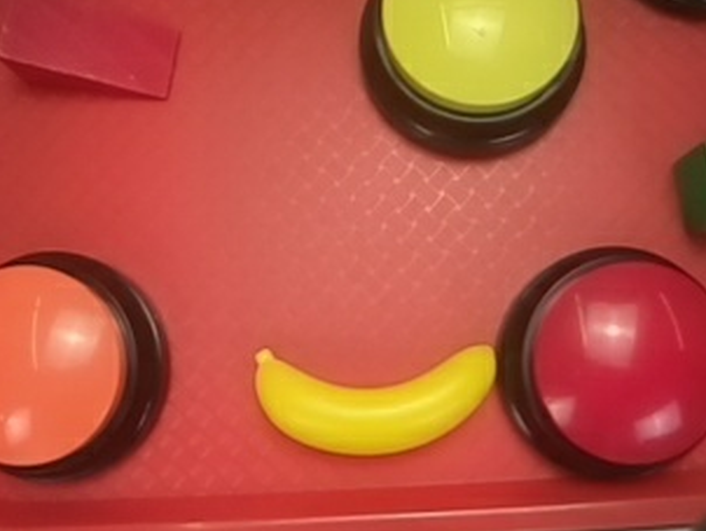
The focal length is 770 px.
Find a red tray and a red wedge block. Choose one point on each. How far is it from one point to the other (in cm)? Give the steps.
Red tray: pixel (291, 183), depth ≈ 29.9 cm
Red wedge block: pixel (92, 50), depth ≈ 29.2 cm
Difference in the image plane ≈ 9.2 cm
Depth difference = 29.9 - 29.2 = 0.7 cm
Total distance = √(difference in the image plane² + depth difference²) = √(9.2² + 0.7²) = 9.2 cm
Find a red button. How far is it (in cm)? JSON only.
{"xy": [627, 359], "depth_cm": 26.0}
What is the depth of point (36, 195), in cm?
29.9
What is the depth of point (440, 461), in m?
0.291
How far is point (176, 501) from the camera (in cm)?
29.1
